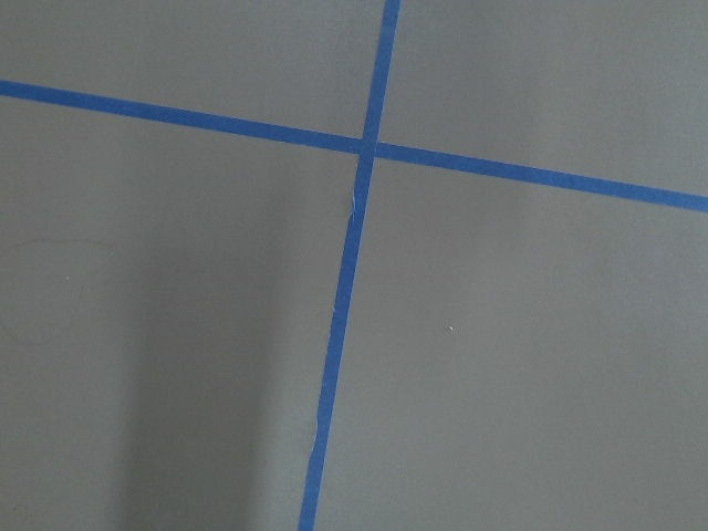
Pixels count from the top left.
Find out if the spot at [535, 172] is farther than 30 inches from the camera No.
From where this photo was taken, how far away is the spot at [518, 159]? Around 13.4 inches.
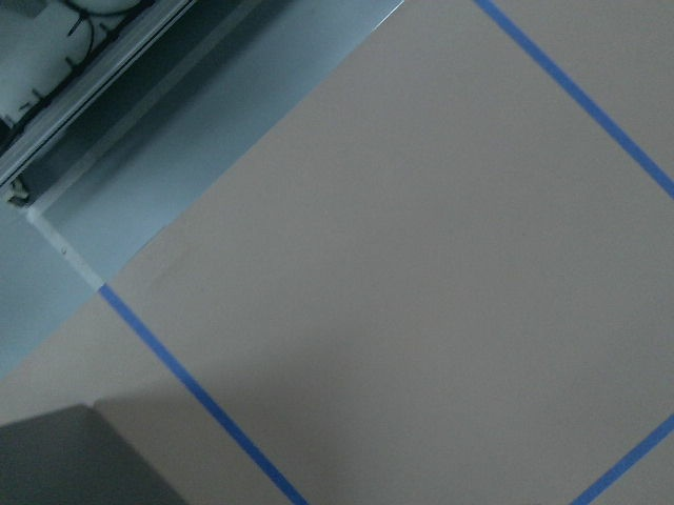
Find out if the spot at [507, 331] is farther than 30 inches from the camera No.
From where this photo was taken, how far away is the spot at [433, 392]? Around 16.7 inches.
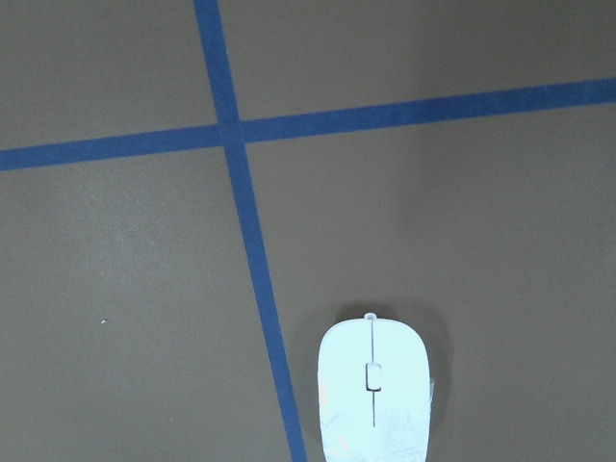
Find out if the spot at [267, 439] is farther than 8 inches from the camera Yes.
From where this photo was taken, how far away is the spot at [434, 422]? Around 10.7 inches.
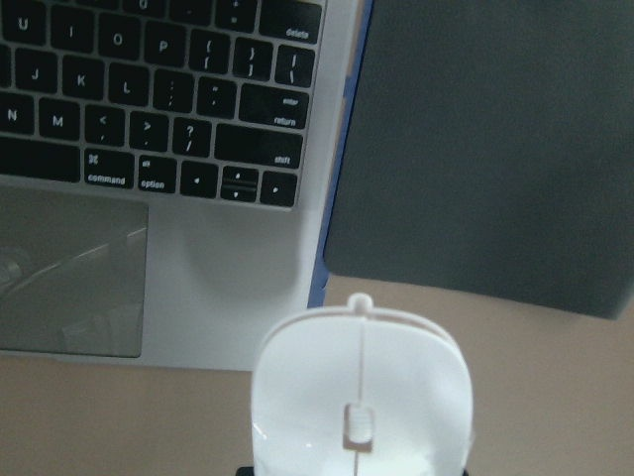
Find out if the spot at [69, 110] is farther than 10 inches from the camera No.
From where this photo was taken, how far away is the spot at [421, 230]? Around 9.8 inches.
